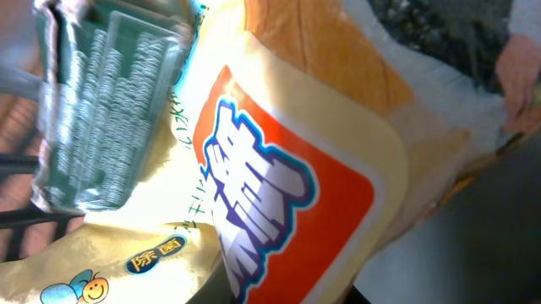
camera range to the point at (x=500, y=256) (cm)	15.2
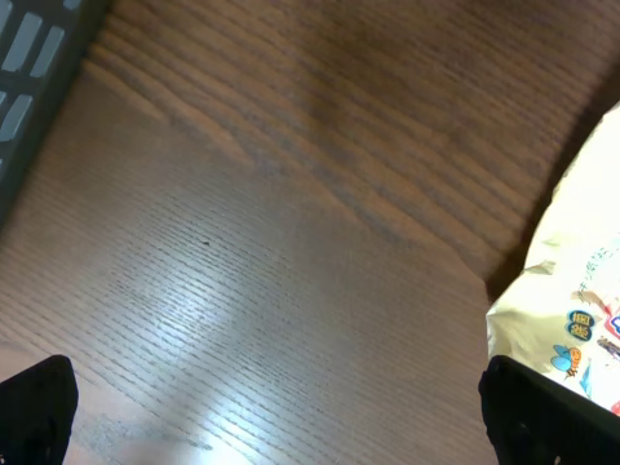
camera range to the point at (x=597, y=339) (cm)	23.5
